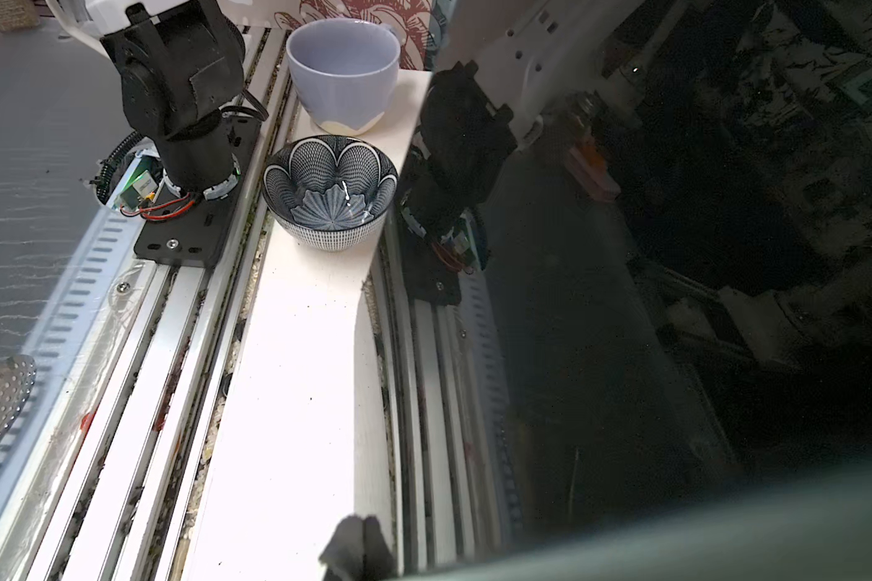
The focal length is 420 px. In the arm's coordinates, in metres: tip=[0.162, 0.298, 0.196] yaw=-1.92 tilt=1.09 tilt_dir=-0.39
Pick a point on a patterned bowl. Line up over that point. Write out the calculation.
Patterned bowl: pixel (331, 179)
Where the gripper would land: (380, 552)
Gap right in the picture ~ -0.034 m
Gap up in the picture ~ 0.314 m
Picture right, in the arm's axes = (cos(yaw), sin(yaw)) = (cos(-1.92), sin(-1.92)) = (-0.342, -0.940)
Picture up, in the arm's axes = (-sin(yaw), cos(yaw)) = (0.940, -0.342)
Move = gap right * picture right + gap up * picture up = -0.034 * (-0.342, -0.940) + 0.314 * (0.940, -0.342) = (0.307, -0.075) m
New position = tip + move = (0.162, 0.298) + (0.307, -0.075) = (0.469, 0.223) m
Length of the move = sqrt(0.307**2 + (-0.075)**2) = 0.316 m
Lined up already (within 0.02 m)? 0.316 >= 0.02, so no
